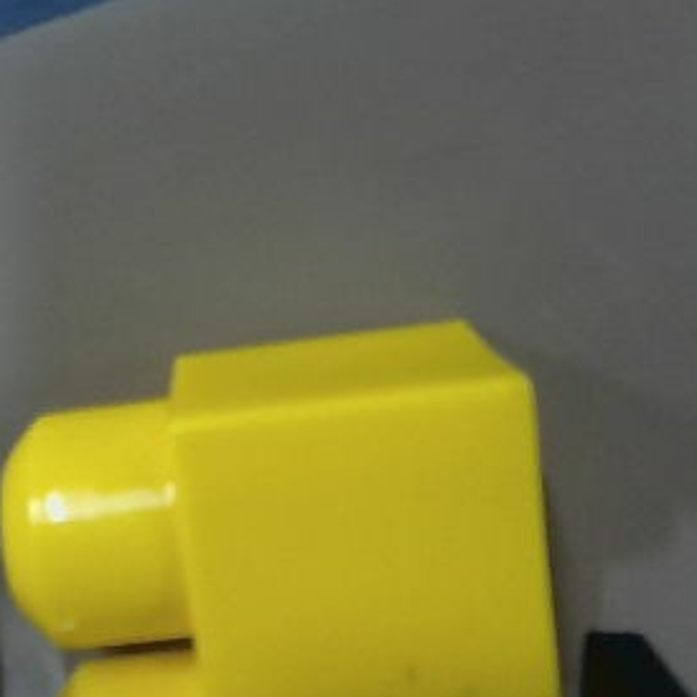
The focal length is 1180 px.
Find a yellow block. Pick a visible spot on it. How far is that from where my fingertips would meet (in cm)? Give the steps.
Where the fingertips would meet: at (294, 669), depth ~ 16.0 cm
Yellow block: at (324, 520), depth ~ 12.4 cm
Forward = object depth - fingertip depth = 12.4 - 16.0 = -3.6 cm
Right of the fingertips ~ 0.0 cm
Down from the fingertips ~ -2.9 cm
Straight-line distance = sqrt(forward**2 + right**2 + down**2) = sqrt((-3.6)**2 + 0.0**2 + (-2.9)**2) = 4.6 cm
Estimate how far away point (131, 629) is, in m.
0.133
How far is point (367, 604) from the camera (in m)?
0.125
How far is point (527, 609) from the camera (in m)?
0.125
